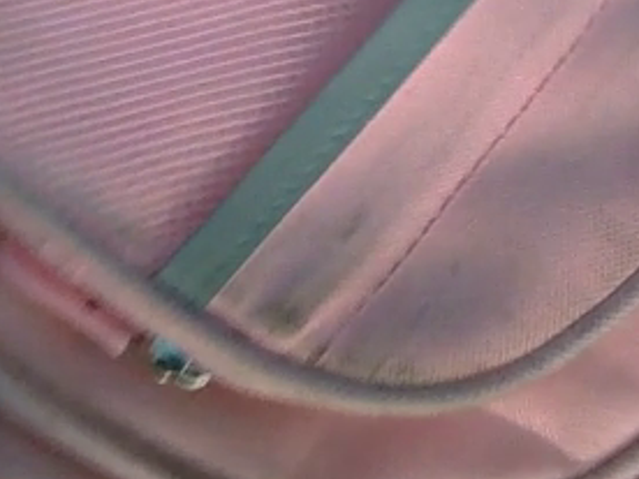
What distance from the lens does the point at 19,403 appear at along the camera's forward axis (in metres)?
0.15

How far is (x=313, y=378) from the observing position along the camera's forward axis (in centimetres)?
13.8

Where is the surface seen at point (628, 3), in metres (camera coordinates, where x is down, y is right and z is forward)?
(-0.039, 0.050, 0.149)

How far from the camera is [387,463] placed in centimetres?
15.9

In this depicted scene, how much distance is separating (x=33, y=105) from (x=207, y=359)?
5.0 cm

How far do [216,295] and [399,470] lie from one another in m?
0.05

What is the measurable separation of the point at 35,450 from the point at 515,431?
83 mm

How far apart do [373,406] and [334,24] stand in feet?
0.20

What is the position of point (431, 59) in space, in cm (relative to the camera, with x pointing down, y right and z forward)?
(-2.9, 1.8, 14.4)

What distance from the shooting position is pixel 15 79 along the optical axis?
145 mm

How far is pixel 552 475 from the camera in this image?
0.527 feet

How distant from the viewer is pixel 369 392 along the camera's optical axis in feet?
0.45

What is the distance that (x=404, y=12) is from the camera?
0.14 metres

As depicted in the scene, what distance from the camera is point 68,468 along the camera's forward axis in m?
0.16

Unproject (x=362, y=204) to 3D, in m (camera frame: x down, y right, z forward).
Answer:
(-0.005, 0.006, 0.140)

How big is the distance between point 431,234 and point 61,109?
0.06 meters

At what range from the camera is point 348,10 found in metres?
0.15
